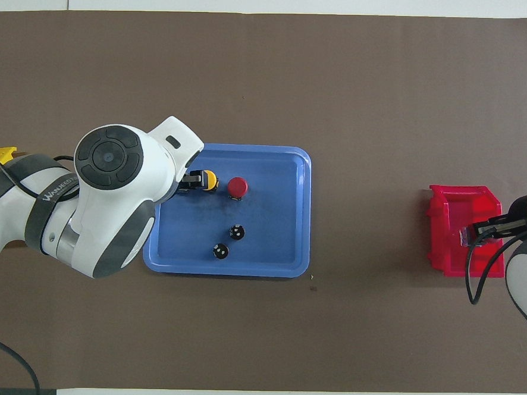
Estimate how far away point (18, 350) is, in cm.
83.0
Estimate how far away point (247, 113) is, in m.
0.879
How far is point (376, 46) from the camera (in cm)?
88.9
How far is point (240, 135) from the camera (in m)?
0.873
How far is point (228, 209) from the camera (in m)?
0.850
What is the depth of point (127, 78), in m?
0.884
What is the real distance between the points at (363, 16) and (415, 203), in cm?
42.1
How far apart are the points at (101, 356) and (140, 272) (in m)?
0.180
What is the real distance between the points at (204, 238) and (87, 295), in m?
0.267
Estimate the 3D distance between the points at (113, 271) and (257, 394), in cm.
50.3
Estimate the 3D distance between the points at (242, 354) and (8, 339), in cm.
46.9
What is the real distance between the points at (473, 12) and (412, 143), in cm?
32.3
